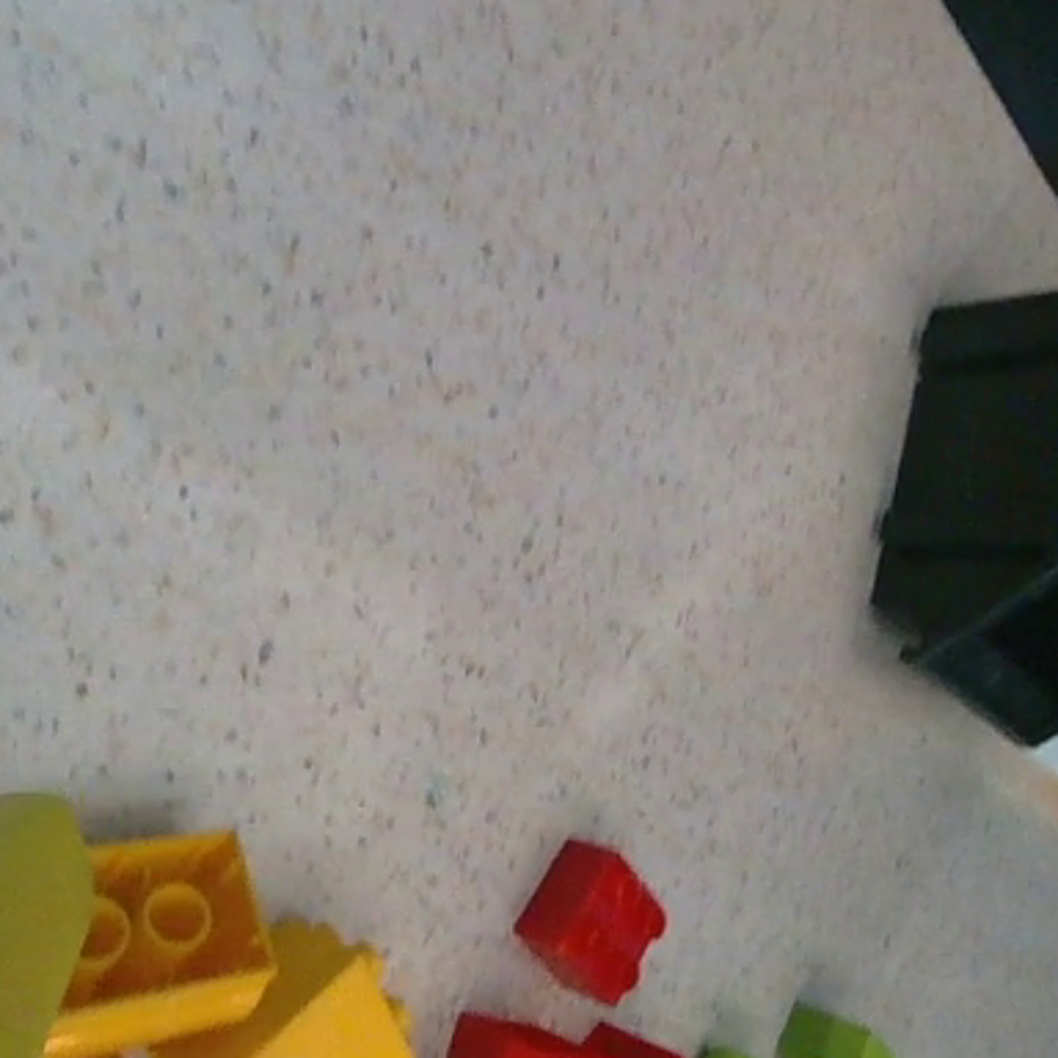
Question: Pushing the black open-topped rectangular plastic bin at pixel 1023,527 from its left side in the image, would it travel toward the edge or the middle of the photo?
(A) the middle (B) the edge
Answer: B

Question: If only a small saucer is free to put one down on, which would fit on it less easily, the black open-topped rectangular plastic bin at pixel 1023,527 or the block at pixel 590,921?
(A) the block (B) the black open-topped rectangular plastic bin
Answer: B

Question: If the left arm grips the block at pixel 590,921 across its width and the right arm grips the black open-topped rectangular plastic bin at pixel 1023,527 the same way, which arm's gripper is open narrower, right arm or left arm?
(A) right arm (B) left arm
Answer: B

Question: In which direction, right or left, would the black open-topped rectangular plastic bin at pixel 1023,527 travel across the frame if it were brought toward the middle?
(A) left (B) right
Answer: A

